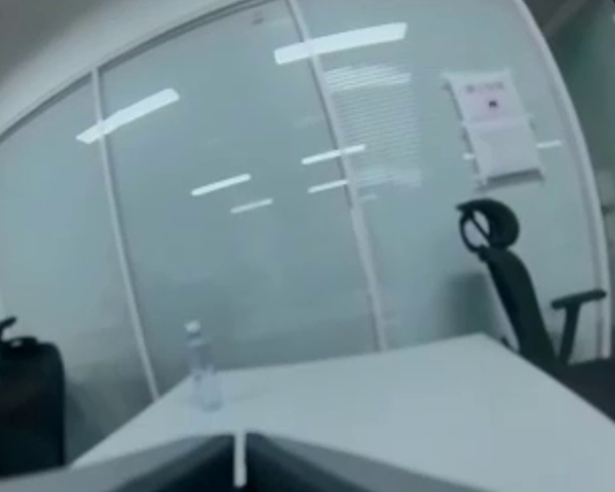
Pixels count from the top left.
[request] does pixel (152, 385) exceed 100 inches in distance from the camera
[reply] No
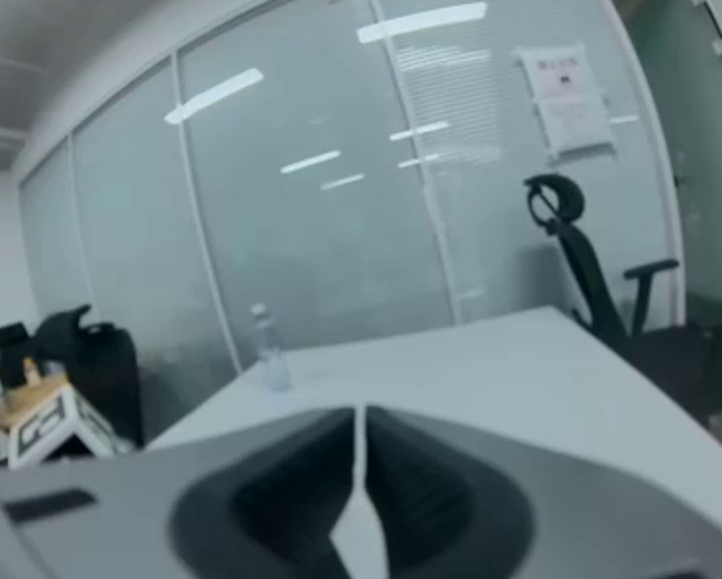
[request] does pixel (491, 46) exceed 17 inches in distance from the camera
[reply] Yes
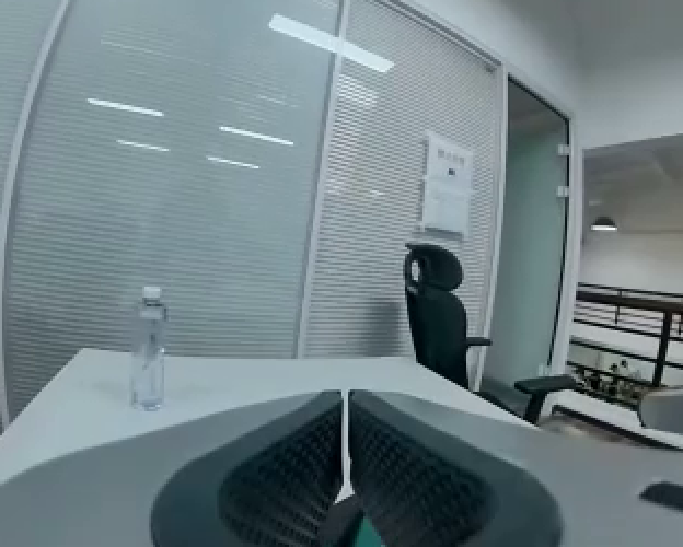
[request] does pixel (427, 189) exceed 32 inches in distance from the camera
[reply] Yes
